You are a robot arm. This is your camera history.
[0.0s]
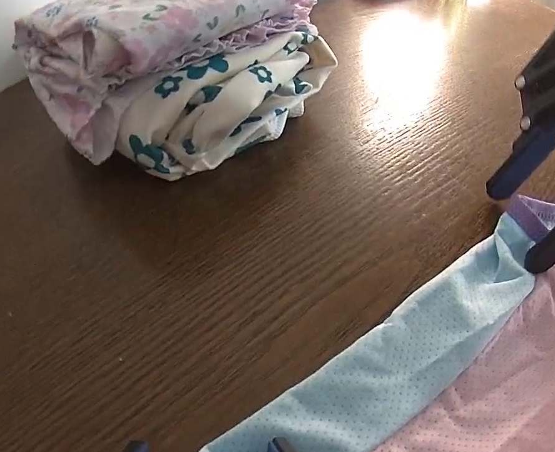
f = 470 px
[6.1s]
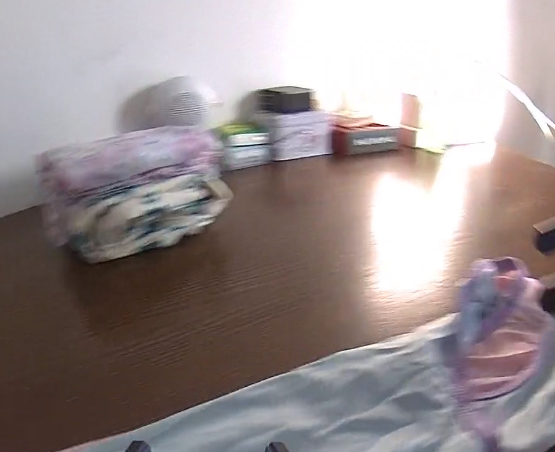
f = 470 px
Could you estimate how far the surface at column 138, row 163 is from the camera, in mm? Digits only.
395
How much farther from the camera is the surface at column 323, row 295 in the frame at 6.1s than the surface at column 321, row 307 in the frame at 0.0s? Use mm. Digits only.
143
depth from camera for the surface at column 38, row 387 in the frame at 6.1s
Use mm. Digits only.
258
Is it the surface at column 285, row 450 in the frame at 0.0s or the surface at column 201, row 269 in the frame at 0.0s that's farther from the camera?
surface at column 201, row 269 in the frame at 0.0s
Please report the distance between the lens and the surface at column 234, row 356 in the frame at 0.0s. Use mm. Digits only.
187
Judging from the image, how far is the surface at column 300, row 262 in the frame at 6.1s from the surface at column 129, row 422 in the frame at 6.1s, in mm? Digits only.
205
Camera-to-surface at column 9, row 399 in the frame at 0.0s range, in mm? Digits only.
168
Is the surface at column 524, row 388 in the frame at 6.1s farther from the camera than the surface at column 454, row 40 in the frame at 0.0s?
Nope
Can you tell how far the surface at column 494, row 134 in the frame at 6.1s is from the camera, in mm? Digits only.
965
